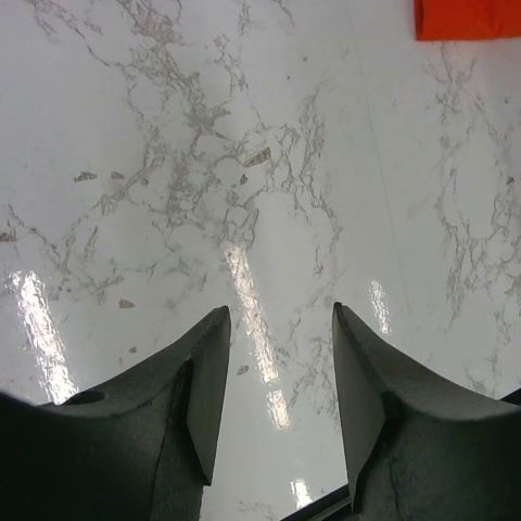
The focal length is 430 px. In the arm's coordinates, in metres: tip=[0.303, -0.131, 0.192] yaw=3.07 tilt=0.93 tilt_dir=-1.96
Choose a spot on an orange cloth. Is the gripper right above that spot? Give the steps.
Orange cloth: pixel (441, 18)
Where the gripper would land: (188, 285)
Offset right in the image ≈ 0.233 m
Offset up in the image ≈ 0.244 m
Image right, in the arm's axes = (cos(yaw), sin(yaw)) = (cos(3.07), sin(3.07)) = (-0.997, 0.072)
Image up, in the arm's axes = (-sin(yaw), cos(yaw)) = (-0.072, -0.997)
Move = offset right · image right + offset up · image up = 0.233 · (-0.997, 0.072) + 0.244 · (-0.072, -0.997) = (-0.250, -0.226) m
Goal = tip + move = (0.303, -0.131) + (-0.250, -0.226) = (0.053, -0.357) m
Distance to move = √((-0.250)² + (-0.226)²) = 0.337 m
Lined up (within 0.02 m)? 0.337 ≥ 0.02, so no
